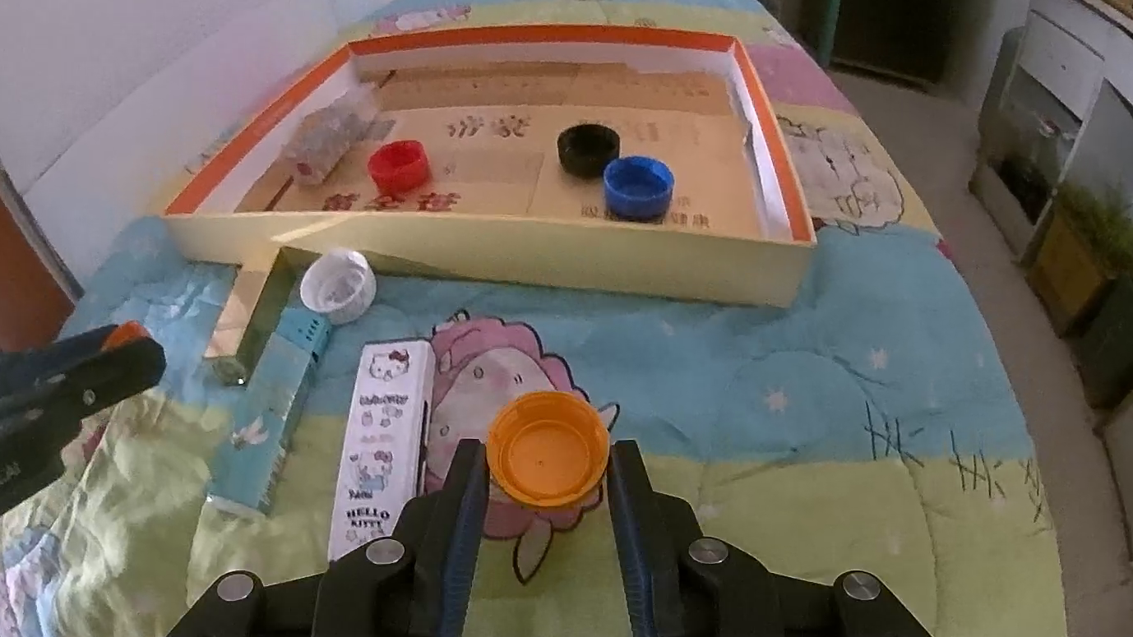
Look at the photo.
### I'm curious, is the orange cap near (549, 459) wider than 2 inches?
No.

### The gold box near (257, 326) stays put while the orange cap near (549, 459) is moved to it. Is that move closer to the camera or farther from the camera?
Farther.

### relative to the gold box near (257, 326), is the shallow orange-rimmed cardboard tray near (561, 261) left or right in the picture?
Right.

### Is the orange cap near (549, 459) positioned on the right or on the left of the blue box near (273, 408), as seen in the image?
Right.

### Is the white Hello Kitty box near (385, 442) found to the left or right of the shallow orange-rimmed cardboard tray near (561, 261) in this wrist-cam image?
Left.

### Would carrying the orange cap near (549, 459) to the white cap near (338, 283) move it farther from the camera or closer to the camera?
Farther.

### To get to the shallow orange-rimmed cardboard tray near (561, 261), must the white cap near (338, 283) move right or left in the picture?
Right.

